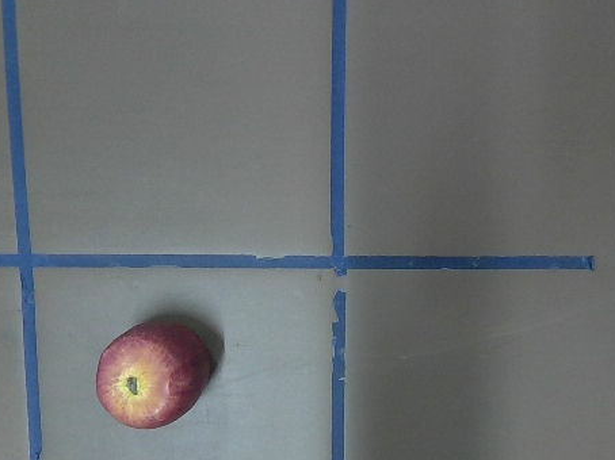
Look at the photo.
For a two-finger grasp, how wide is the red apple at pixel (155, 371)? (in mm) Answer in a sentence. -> The red apple at pixel (155, 371) measures 81 millimetres across.
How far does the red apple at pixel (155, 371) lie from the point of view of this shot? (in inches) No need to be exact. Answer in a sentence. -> Along the camera's viewing axis, the red apple at pixel (155, 371) is 17 inches out.
